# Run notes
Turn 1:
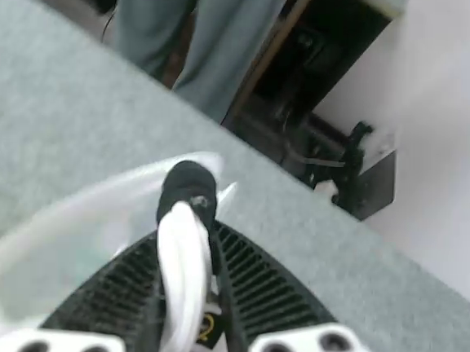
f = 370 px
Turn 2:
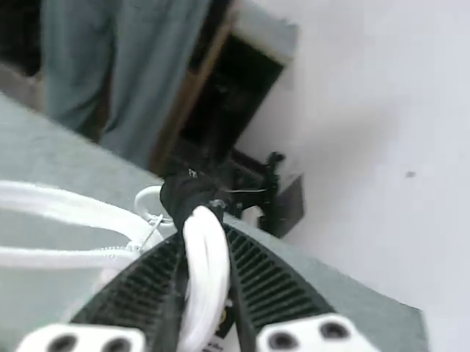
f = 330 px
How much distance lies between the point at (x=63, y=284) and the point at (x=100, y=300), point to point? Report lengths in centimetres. 34.2 cm.
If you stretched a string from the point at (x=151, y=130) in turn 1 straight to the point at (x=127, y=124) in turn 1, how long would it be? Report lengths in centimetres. 2.9 cm.
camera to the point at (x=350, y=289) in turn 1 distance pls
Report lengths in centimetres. 45.0 cm.
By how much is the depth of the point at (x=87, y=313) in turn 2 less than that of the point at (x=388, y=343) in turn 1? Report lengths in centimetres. 34.4 cm.
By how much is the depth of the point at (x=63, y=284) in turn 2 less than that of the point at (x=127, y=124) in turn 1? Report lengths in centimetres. 7.6 cm.
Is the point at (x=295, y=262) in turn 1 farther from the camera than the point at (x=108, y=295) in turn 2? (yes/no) Yes.
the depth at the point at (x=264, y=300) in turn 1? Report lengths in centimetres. 9.2 cm.
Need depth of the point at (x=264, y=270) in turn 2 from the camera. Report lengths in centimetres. 10.0 cm.
